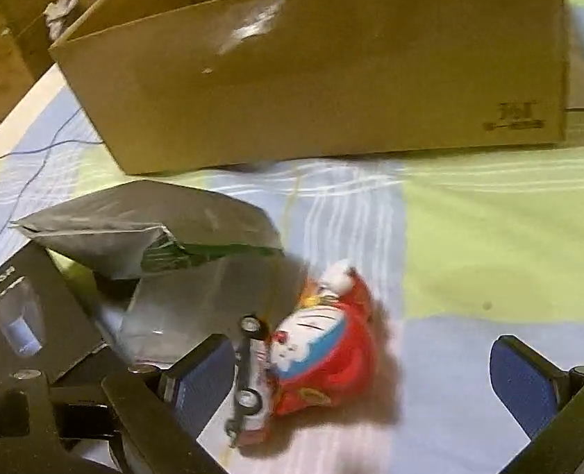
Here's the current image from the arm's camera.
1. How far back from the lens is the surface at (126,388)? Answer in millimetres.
88 millimetres.
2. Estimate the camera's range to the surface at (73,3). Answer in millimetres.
1142 millimetres.
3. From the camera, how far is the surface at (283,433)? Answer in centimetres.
22.4 centimetres.
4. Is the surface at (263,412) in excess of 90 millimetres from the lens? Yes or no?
Yes.
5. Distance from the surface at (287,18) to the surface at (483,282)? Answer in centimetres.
17.6 centimetres.
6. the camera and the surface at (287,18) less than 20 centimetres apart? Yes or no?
No.
